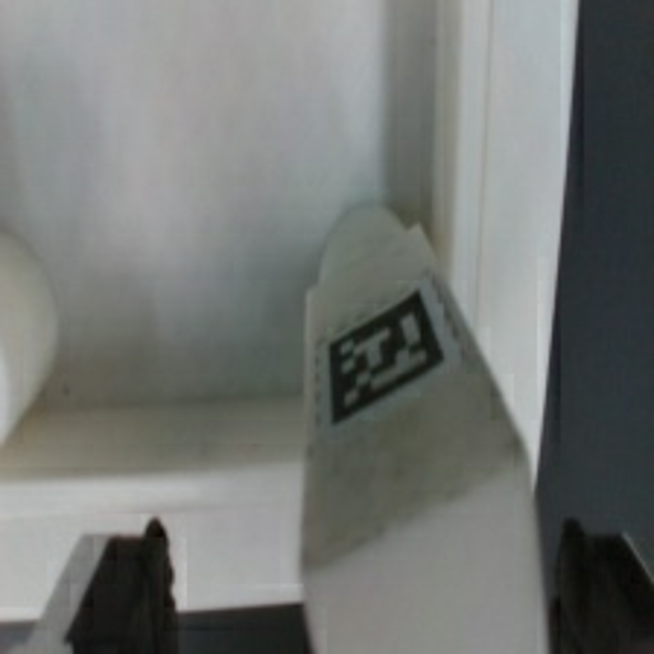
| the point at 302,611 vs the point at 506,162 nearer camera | point at 506,162 |
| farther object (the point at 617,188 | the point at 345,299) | point at 617,188 |
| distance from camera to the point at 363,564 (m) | 0.064 |
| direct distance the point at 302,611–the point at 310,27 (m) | 0.116 |
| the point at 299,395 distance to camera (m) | 0.154 |
